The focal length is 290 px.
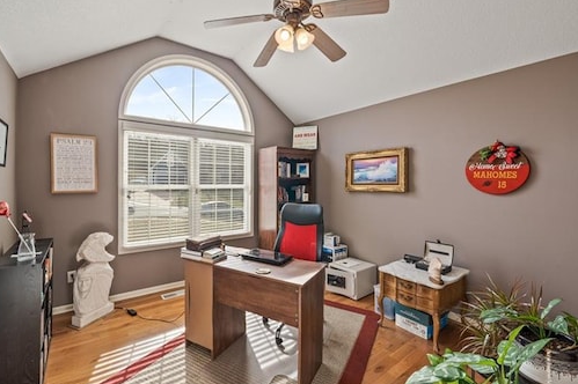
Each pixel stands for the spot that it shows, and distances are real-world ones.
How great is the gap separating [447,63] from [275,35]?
1.85 metres

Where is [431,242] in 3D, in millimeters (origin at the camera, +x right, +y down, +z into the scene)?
(1453, 514, 3127)

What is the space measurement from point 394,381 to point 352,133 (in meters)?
2.80

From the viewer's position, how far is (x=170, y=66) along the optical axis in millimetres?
3455

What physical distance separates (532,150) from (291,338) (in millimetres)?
2579

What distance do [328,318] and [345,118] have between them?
2.55 meters

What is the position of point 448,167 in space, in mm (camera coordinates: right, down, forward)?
(1602, -260, 3063)

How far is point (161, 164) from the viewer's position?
3.38 m

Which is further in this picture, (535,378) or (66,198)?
(66,198)

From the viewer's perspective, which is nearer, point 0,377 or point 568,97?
point 0,377

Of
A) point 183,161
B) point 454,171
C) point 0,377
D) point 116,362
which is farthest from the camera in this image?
point 183,161

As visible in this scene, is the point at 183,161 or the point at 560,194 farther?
the point at 183,161

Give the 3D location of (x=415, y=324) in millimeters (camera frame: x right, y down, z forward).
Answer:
(1112, 1182, 2714)

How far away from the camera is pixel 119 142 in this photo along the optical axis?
304cm

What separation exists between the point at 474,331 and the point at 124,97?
3736 mm

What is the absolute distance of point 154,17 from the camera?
103 inches

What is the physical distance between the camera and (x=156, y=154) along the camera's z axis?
11.0 ft

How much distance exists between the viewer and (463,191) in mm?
2960

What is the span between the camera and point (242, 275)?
2.04m

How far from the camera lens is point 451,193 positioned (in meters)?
3.06

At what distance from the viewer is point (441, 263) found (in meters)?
2.86

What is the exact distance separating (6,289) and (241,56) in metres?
3.40

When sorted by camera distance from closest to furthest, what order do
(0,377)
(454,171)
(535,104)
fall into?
(0,377), (535,104), (454,171)
